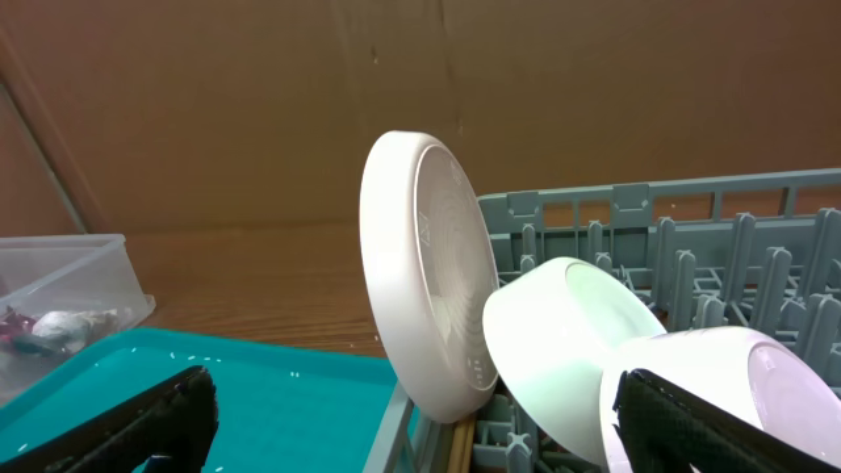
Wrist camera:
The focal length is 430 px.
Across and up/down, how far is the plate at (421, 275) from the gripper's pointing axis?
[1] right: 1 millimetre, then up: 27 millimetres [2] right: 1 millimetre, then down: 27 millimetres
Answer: 2
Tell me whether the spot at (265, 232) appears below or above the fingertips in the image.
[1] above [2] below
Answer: 1
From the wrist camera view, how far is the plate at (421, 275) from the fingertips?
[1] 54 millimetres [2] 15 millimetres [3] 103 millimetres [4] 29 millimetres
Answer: 3
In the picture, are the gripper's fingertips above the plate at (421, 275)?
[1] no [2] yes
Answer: 1
